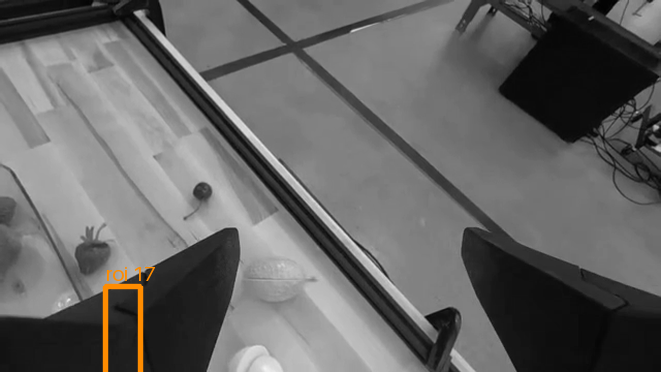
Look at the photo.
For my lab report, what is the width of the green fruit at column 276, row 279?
4.8 cm
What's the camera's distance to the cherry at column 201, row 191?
42.4 cm
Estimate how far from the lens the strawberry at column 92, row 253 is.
34.5 cm
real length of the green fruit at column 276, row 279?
8.4 cm
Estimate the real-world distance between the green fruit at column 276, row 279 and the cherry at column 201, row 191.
15.2 cm
